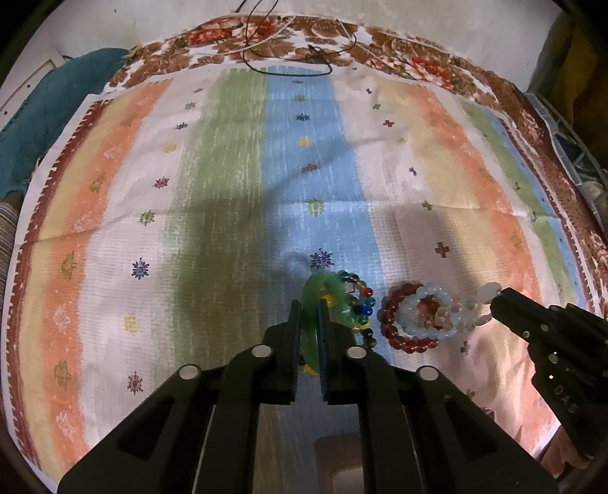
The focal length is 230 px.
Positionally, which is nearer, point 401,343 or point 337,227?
point 401,343

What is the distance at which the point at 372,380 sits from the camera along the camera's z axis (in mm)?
64

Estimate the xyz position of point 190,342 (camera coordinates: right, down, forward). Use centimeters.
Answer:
(-10.2, 7.9, 17.2)

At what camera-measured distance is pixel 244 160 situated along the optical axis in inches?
10.43

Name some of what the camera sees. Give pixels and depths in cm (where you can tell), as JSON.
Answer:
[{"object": "striped cloth", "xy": [236, 171], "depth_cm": 25.7}, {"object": "translucent green bangle", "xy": [312, 294]}, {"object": "dark red bead bracelet", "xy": [391, 326]}]

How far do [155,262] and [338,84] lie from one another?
434 millimetres

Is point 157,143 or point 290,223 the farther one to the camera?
point 157,143

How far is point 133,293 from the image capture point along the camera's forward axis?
18.0 centimetres

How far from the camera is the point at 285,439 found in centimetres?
14.6

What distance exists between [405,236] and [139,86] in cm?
65.0

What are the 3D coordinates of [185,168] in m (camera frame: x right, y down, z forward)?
(-0.154, -0.104, 0.251)

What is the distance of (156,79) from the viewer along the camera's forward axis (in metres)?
0.354

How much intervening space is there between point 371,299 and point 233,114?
321 mm

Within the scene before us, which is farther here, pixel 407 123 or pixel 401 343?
pixel 407 123

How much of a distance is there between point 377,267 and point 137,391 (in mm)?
263

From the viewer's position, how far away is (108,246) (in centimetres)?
19.4

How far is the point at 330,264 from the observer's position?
0.725ft

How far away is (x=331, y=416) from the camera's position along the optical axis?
16.1 centimetres
